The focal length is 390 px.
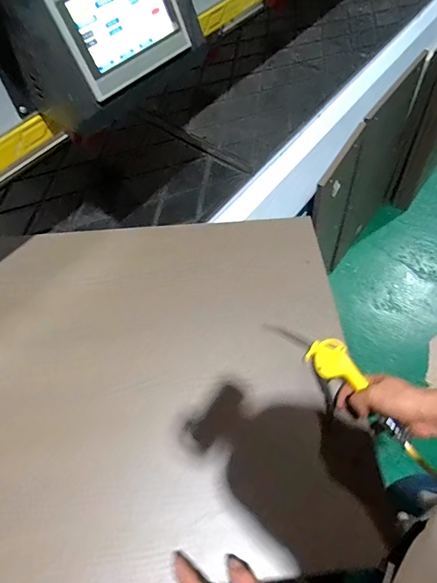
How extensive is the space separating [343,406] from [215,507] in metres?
0.23

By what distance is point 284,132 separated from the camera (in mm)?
989

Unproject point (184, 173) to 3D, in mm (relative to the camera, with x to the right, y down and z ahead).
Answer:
(-78, -278, 896)

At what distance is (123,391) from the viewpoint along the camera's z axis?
2.077 feet

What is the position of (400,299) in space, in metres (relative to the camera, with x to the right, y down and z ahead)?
(0.816, 0.033, 1.738)

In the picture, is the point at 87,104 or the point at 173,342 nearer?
the point at 87,104

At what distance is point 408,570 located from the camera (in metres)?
0.37

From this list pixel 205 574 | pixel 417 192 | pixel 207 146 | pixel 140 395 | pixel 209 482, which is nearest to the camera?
pixel 205 574

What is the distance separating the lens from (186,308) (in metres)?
0.70

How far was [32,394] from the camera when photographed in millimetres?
638

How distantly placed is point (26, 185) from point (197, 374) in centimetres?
59.7

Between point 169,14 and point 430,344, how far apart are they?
1540 millimetres

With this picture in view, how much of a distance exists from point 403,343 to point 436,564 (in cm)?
142.9

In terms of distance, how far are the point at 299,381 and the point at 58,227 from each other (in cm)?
59.2

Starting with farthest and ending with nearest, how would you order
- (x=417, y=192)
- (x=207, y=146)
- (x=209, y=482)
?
(x=417, y=192) → (x=207, y=146) → (x=209, y=482)

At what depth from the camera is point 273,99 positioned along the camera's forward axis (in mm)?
1044

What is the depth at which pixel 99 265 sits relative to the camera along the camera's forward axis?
74.7 cm

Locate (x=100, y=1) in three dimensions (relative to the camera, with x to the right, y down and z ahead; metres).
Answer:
(-0.159, -0.391, 0.501)

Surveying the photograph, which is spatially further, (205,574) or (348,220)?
(348,220)

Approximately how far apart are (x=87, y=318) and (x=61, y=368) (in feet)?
0.31

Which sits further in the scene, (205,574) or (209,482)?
(209,482)

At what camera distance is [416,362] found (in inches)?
62.42

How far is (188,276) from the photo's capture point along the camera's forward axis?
2.412ft
